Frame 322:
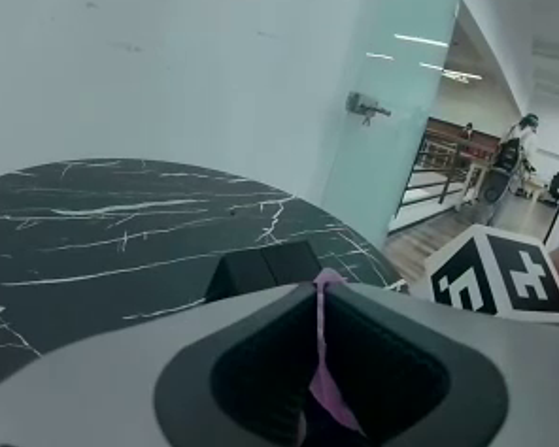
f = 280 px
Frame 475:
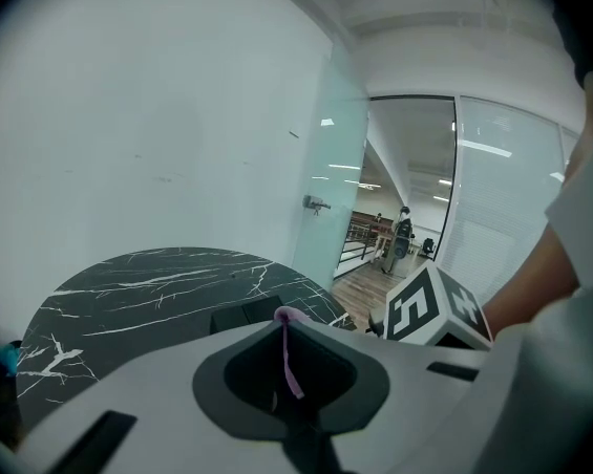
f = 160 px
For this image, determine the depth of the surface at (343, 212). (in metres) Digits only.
1.601
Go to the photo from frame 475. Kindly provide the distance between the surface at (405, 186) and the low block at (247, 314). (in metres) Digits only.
5.291
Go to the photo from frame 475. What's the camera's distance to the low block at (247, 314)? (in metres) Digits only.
0.210
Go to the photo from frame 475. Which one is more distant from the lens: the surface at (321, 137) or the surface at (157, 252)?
surface at (321, 137)
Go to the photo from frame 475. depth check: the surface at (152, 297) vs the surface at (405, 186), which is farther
surface at (405, 186)
